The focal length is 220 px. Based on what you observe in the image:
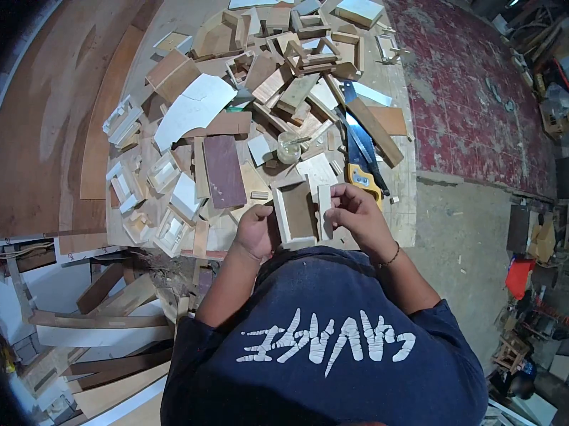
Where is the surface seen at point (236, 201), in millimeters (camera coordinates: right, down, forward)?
(-128, -31, 576)

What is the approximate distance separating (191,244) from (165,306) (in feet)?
3.764

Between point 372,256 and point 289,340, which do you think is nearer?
point 289,340

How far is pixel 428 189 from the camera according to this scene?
131.3cm

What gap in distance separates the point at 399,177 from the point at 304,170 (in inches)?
12.13

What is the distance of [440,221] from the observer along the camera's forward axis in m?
1.326

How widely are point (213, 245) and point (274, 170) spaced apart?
0.968 feet

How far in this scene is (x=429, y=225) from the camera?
1.339 meters

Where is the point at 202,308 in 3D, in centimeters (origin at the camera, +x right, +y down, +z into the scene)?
(-16.6, 18.7, 38.5)

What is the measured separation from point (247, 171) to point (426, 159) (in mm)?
1217

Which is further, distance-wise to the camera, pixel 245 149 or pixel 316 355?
pixel 245 149

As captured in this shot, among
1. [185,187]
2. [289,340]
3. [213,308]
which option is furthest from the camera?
[185,187]

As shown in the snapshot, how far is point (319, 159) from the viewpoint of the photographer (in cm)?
62.7

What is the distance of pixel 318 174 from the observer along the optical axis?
0.628m

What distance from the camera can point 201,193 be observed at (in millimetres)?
572

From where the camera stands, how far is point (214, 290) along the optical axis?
0.383 m

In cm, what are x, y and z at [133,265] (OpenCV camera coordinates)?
(-119.2, 39.3, 137.9)

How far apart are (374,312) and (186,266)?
4.774 ft

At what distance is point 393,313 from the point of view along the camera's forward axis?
24.2cm

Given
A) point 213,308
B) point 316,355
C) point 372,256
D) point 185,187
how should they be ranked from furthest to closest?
point 185,187
point 213,308
point 372,256
point 316,355

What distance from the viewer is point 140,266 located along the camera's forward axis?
1381mm

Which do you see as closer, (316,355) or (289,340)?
(316,355)

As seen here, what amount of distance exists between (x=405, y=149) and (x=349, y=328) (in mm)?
620
